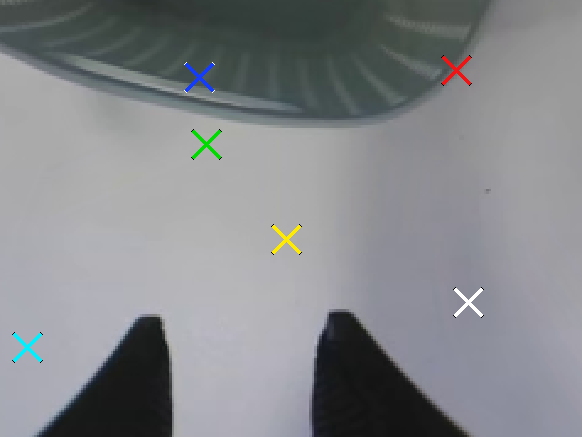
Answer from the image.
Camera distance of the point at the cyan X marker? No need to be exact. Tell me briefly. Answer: It's roughly 0.29m from the lens.
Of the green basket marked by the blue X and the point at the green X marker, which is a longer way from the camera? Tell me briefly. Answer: The more distant is the point at the green X marker.
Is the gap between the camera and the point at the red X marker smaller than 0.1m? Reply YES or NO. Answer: NO
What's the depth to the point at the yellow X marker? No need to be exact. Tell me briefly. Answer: About 0.28m from the camera.
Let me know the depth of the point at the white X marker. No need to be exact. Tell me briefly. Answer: Around 0.29m.
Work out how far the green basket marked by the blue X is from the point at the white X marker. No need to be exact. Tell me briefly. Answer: The distance is about 0.15m.
